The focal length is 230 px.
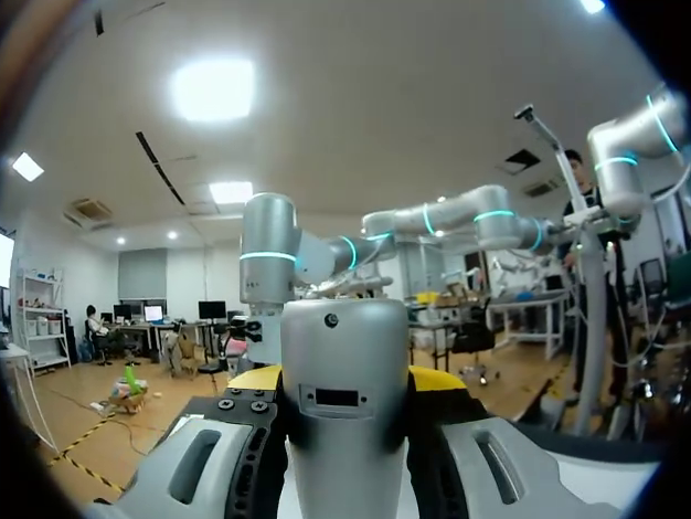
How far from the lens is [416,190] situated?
11.542 ft

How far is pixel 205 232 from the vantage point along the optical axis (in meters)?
3.97

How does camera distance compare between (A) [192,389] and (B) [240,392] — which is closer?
(B) [240,392]

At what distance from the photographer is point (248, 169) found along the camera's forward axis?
2486 mm

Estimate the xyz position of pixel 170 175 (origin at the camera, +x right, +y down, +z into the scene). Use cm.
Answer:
(-212.3, -104.4, 211.5)

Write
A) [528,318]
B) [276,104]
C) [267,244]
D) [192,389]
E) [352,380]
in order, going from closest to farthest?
[352,380] < [267,244] < [276,104] < [192,389] < [528,318]

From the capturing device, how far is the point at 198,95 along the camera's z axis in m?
1.18

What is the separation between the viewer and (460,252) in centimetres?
540.1

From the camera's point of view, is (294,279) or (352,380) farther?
(294,279)

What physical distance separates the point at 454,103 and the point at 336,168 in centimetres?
161.4

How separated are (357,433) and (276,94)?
6.841ft

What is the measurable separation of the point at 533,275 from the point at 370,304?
4060 mm

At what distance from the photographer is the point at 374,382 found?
6.9cm

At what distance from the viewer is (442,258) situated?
17.606 feet

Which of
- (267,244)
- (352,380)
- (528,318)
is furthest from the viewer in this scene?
(528,318)

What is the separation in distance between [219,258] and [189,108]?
11.513 ft

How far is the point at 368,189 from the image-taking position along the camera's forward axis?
133.89 inches

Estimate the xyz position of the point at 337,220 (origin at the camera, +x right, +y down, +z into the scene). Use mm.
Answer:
(-160, -753, 4456)

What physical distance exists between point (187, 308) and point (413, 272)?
16.131 feet

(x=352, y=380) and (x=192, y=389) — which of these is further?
(x=192, y=389)

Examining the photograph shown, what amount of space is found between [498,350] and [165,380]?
15.996 ft

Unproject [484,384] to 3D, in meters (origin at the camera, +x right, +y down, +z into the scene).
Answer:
(1.395, 1.256, 1.806)

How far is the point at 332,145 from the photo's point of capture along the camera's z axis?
229.9 centimetres
